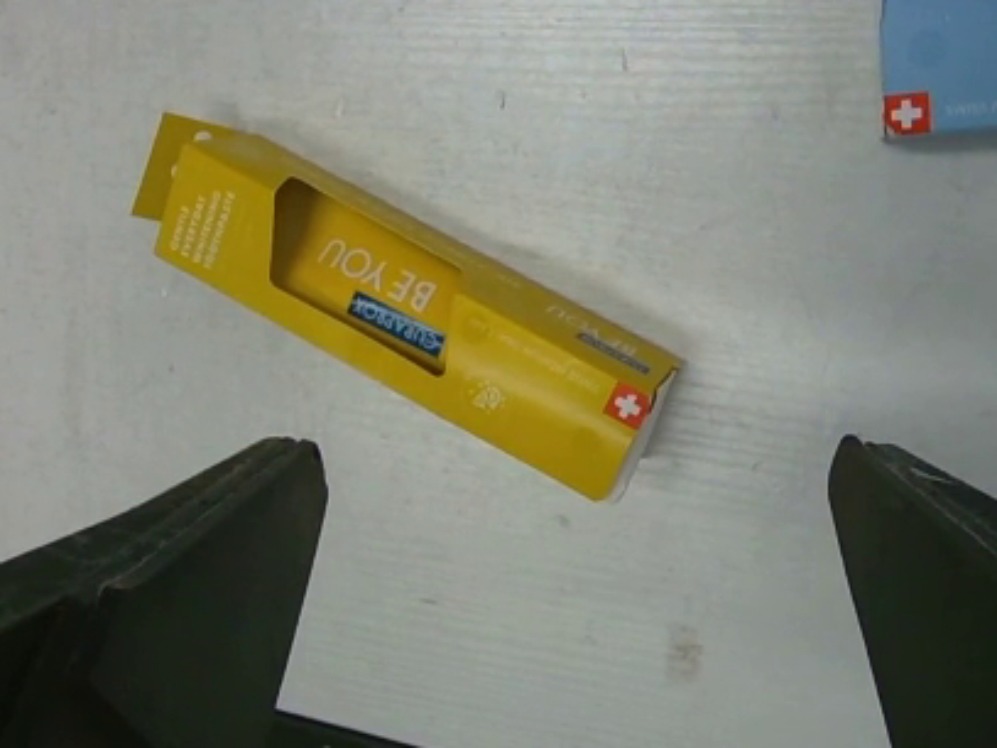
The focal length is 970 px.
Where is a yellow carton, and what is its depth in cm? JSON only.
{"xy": [552, 383], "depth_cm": 26.2}
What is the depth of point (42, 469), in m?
0.36
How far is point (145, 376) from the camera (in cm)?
34.4
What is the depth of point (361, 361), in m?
0.28
